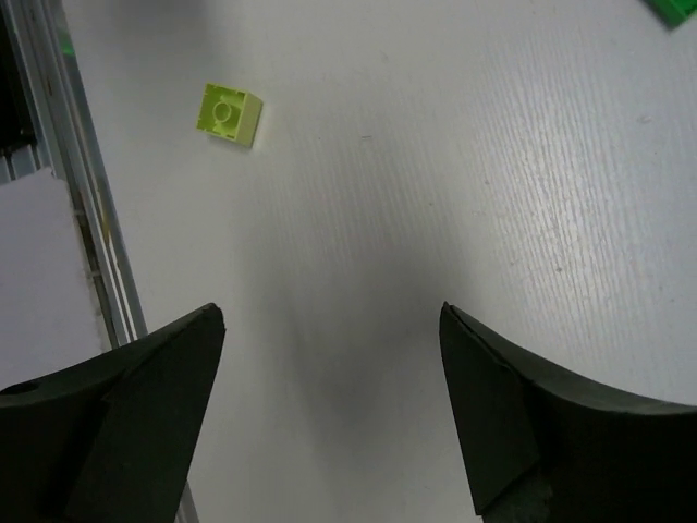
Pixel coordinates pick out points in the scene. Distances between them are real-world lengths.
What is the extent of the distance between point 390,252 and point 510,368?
7.10 inches

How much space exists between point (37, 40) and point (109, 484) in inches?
15.75

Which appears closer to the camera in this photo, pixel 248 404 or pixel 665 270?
pixel 665 270

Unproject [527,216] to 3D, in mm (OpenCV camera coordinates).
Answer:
(102, -29, 242)

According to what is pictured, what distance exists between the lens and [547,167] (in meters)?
0.237

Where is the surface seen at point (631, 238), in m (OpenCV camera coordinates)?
(0.153, -0.016, 0.228)

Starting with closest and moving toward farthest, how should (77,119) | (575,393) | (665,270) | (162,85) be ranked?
(575,393)
(665,270)
(162,85)
(77,119)

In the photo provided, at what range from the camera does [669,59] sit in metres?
0.216

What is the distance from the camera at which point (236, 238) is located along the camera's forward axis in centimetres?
29.8

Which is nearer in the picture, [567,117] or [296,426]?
[567,117]

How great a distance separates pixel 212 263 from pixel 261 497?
0.175 m

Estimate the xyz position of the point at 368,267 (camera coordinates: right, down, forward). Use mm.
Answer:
(13, 0, 272)

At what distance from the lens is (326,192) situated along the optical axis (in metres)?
0.276

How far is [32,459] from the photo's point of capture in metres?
0.061

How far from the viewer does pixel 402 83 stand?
256 mm

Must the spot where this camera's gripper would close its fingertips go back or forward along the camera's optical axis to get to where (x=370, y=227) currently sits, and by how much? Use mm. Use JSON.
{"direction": "forward", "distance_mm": 120}

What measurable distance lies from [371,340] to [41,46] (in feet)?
1.153

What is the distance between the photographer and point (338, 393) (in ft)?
0.938

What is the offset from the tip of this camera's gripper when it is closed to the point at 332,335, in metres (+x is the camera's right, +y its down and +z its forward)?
(-0.004, 0.028, 0.134)

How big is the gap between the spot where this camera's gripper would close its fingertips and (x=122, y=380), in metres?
0.076

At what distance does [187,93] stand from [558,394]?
307 mm

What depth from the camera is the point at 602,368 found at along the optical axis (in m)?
0.238

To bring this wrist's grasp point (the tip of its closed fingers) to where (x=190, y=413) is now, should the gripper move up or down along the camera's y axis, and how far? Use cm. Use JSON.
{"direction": "down", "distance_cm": 2.5}

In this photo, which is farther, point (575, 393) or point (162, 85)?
point (162, 85)

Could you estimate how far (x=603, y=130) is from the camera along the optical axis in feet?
0.746

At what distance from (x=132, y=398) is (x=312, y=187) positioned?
20.7 cm

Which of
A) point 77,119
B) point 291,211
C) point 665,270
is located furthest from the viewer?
point 77,119
